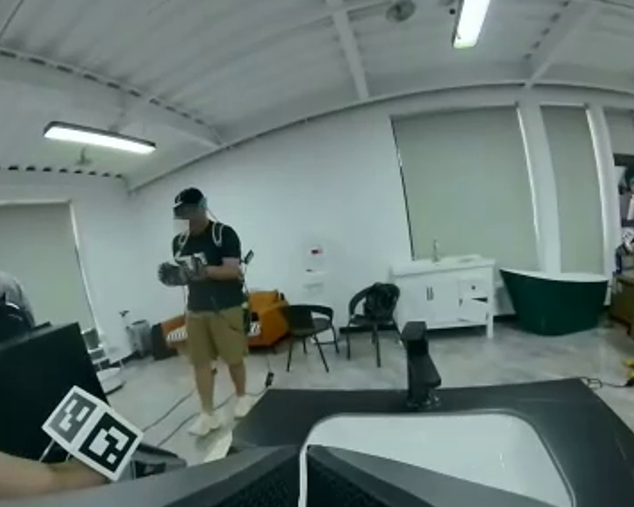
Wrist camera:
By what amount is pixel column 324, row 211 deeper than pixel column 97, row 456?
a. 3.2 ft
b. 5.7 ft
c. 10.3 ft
c
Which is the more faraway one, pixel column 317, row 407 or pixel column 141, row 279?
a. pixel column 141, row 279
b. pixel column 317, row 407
a
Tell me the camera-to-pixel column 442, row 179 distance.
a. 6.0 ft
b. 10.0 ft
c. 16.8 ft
b
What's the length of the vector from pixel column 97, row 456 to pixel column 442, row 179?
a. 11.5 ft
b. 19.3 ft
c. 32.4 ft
a
